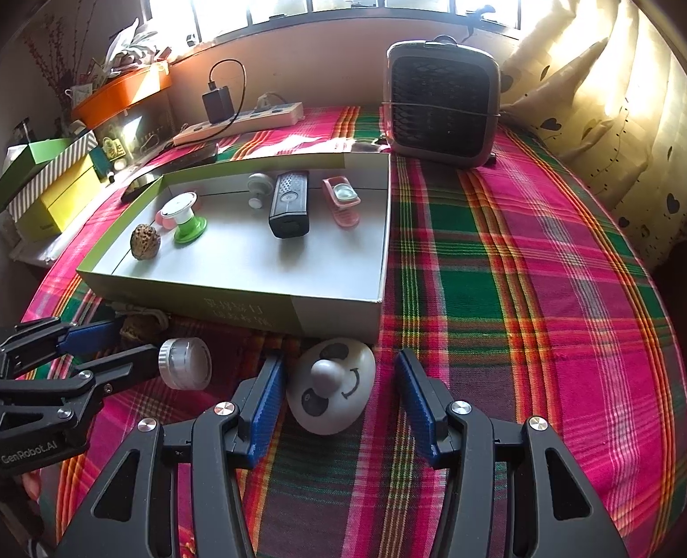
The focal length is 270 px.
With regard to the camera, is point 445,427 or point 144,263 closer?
point 445,427

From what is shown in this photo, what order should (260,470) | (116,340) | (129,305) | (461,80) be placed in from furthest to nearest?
(461,80) → (129,305) → (116,340) → (260,470)

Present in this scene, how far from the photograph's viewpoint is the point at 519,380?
11.1cm

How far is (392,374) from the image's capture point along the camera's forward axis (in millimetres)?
122

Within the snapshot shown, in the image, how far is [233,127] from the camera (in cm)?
38.9

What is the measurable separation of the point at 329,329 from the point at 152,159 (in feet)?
1.80

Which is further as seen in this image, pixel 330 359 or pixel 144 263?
pixel 144 263

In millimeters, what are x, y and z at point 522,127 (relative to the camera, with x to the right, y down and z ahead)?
(341, -292, 377)

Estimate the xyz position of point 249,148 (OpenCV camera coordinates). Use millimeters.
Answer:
(-125, -177, 323)

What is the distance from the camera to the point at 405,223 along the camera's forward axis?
0.19 meters

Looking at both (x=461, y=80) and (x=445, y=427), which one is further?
(x=461, y=80)

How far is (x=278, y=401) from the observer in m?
0.10

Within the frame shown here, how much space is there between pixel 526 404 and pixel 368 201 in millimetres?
177

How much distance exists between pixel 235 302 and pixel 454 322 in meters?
0.11

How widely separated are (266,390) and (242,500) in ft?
0.20

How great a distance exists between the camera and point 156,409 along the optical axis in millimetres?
111

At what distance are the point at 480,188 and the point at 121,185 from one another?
0.55m

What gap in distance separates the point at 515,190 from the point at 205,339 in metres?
0.29

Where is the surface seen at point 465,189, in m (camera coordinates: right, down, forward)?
(0.112, -0.082, 0.223)

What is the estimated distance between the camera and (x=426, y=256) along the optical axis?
170 millimetres

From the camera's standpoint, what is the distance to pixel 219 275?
171 millimetres

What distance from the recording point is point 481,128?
20.3cm

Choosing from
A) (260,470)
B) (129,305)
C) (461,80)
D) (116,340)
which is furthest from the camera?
(461,80)
